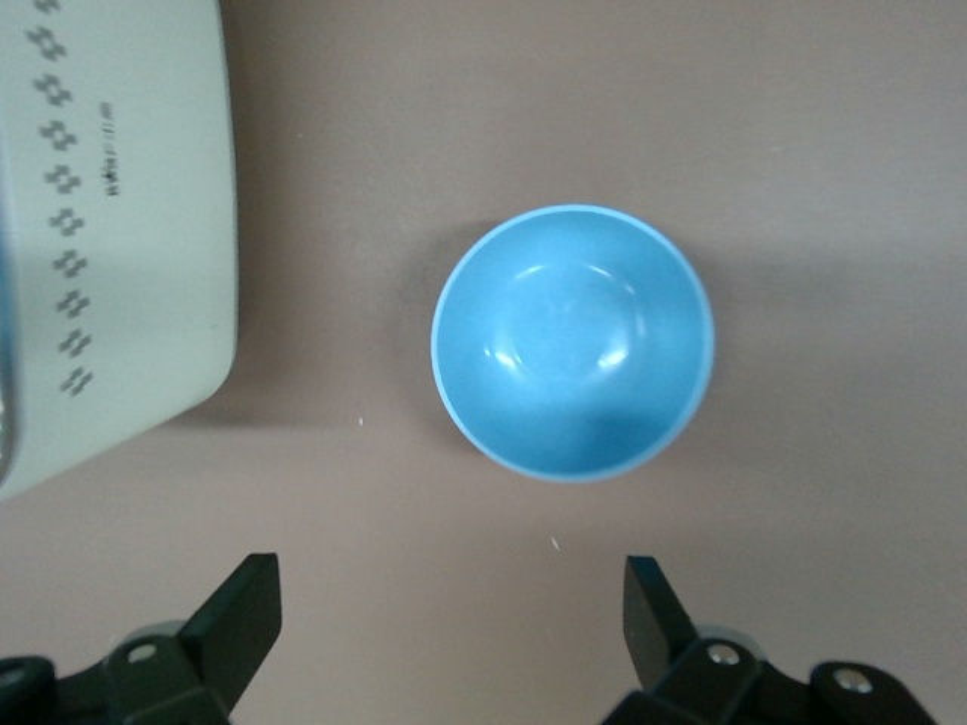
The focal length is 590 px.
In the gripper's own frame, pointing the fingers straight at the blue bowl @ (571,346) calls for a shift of 6 cm right and 6 cm up.
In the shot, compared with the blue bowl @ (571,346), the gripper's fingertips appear lower.
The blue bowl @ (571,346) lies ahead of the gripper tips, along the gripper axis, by 17 cm.
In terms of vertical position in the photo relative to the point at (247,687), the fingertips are further up.
